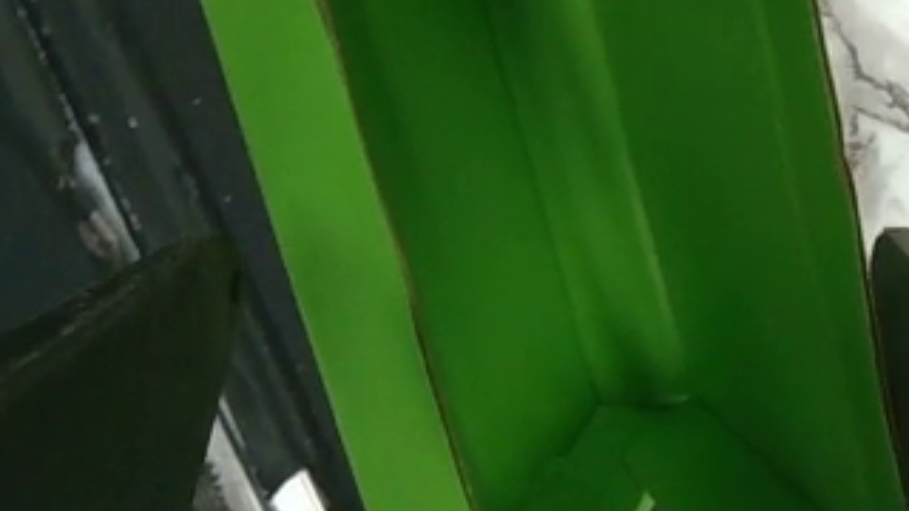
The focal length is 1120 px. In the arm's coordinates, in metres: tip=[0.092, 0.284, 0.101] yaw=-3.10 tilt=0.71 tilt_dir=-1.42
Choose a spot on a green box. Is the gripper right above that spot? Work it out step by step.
Green box: at (524, 52)
Where the gripper would land: (592, 158)
Error right in the image ≈ -0.013 m
Error up in the image ≈ 0.021 m
Image right, in the arm's axes = (cos(yaw), sin(yaw)) = (cos(-3.10), sin(-3.10)) = (-0.999, -0.042)
Image up, in the arm's axes = (-sin(yaw), cos(yaw)) = (0.042, -0.999)
Move = error right × image right + error up × image up = -0.013 × (-0.999, -0.042) + 0.021 × (0.042, -0.999) = (0.014, -0.020) m
New position = tip + move = (0.092, 0.284) + (0.014, -0.020) = (0.106, 0.264) m
Distance to move = √(0.014² + (-0.020)²) = 0.024 m
Lined up (within 0.02 m)? 0.024 ≥ 0.02, so no
